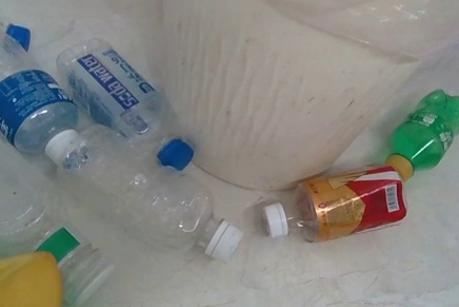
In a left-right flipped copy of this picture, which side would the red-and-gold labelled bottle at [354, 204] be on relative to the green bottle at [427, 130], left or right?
right
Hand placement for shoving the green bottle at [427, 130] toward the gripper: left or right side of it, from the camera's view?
right
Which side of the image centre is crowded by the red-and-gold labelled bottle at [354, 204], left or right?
right
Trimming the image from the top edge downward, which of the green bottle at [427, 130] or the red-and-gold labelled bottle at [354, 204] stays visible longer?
the red-and-gold labelled bottle
